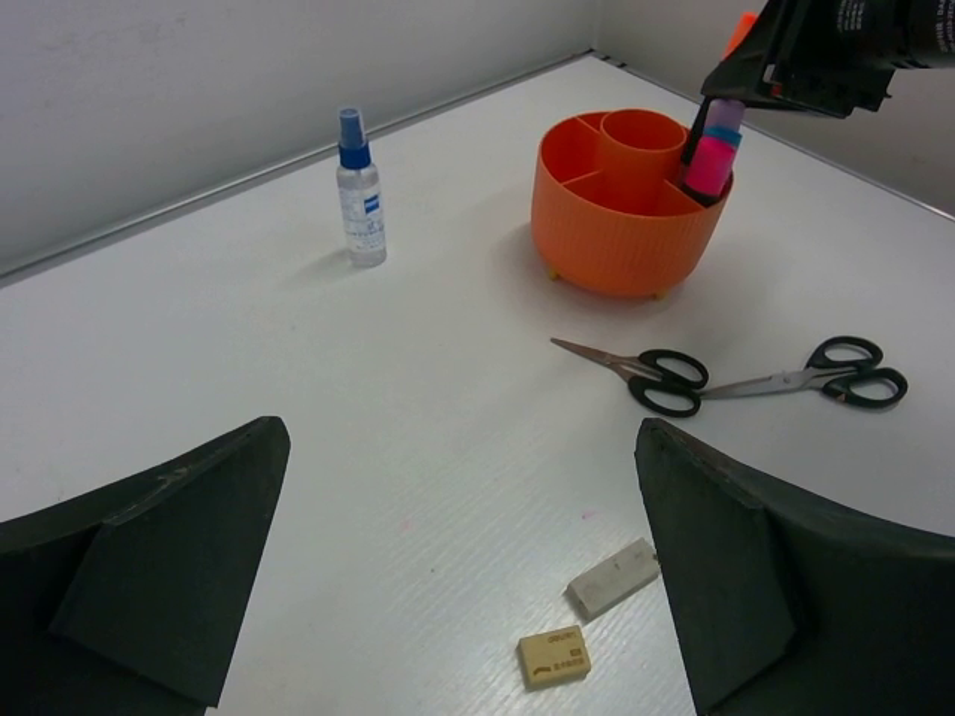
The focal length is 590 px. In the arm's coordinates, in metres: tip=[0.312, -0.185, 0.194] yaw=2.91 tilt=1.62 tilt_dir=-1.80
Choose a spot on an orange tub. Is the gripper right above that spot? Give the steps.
Orange tub: at (615, 227)
Going straight down, the gripper lands at: (460, 658)
Gap right in the image ≈ 0.101 m
Gap up in the image ≈ 0.252 m
Image right, in the arm's axes = (cos(yaw), sin(yaw)) = (cos(2.91), sin(2.91)) = (-0.973, 0.230)
Image up, in the arm's axes = (-sin(yaw), cos(yaw)) = (-0.230, -0.973)
Move = gap right · image right + gap up · image up = 0.101 · (-0.973, 0.230) + 0.252 · (-0.230, -0.973) = (-0.156, -0.222) m
Target = tip + move = (0.312, -0.185) + (-0.156, -0.222) = (0.156, -0.407) m
Distance to move = √((-0.156)² + (-0.222)²) = 0.271 m
Lined up (within 0.02 m)? 0.271 ≥ 0.02, so no
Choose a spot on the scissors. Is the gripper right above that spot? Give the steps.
Scissors: at (642, 372)
Going straight down, the gripper lands at: (460, 658)
Gap right in the image ≈ 0.128 m
Gap up in the image ≈ 0.194 m
Image right, in the arm's axes = (cos(yaw), sin(yaw)) = (cos(2.91), sin(2.91)) = (-0.973, 0.230)
Image up, in the arm's axes = (-sin(yaw), cos(yaw)) = (-0.230, -0.973)
Move = gap right · image right + gap up · image up = 0.128 · (-0.973, 0.230) + 0.194 · (-0.230, -0.973) = (-0.169, -0.159) m
Target = tip + move = (0.312, -0.185) + (-0.169, -0.159) = (0.143, -0.344) m
Distance to move = √((-0.169)² + (-0.159)²) = 0.232 m
Lined up (within 0.02 m)? 0.232 ≥ 0.02, so no
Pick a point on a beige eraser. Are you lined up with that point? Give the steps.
Beige eraser: at (555, 657)
Going straight down, the gripper lands at: (460, 658)
Gap right in the image ≈ 0.048 m
Gap up in the image ≈ -0.002 m
Image right, in the arm's axes = (cos(yaw), sin(yaw)) = (cos(2.91), sin(2.91)) = (-0.973, 0.230)
Image up, in the arm's axes = (-sin(yaw), cos(yaw)) = (-0.230, -0.973)
Move = gap right · image right + gap up · image up = 0.048 · (-0.973, 0.230) + (-0.002) · (-0.230, -0.973) = (-0.046, 0.013) m
Target = tip + move = (0.312, -0.185) + (-0.046, 0.013) = (0.266, -0.172) m
Distance to move = √((-0.046)² + 0.013²) = 0.048 m
Lined up (within 0.02 m)? 0.048 ≥ 0.02, so no
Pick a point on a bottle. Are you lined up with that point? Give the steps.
Bottle: at (360, 190)
Going straight down, the gripper lands at: (460, 658)
Gap right in the image ≈ -0.082 m
Gap up in the image ≈ 0.298 m
Image right, in the arm's axes = (cos(yaw), sin(yaw)) = (cos(2.91), sin(2.91)) = (-0.973, 0.230)
Image up, in the arm's axes = (-sin(yaw), cos(yaw)) = (-0.230, -0.973)
Move = gap right · image right + gap up · image up = -0.082 · (-0.973, 0.230) + 0.298 · (-0.230, -0.973) = (0.011, -0.309) m
Target = tip + move = (0.312, -0.185) + (0.011, -0.309) = (0.323, -0.494) m
Distance to move = √(0.011² + (-0.309)²) = 0.309 m
Lined up (within 0.02 m)? 0.309 ≥ 0.02, so no
